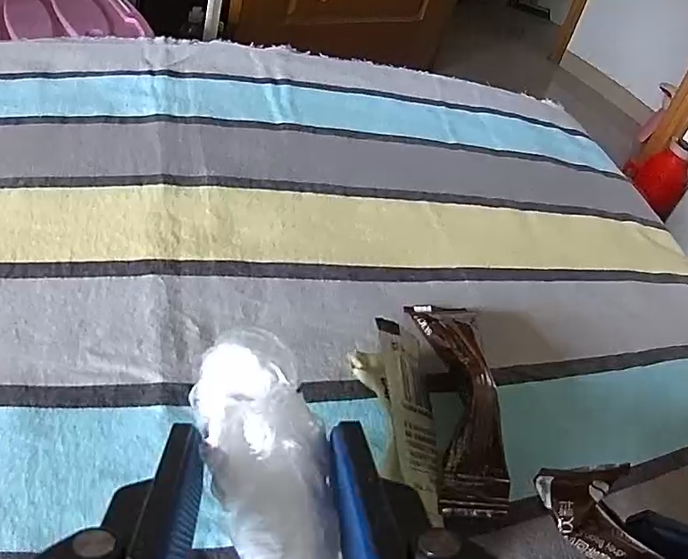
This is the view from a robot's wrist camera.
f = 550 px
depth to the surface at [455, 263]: 23.6 cm.
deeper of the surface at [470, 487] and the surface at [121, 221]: The surface at [121, 221].
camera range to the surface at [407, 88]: 34.9 cm.
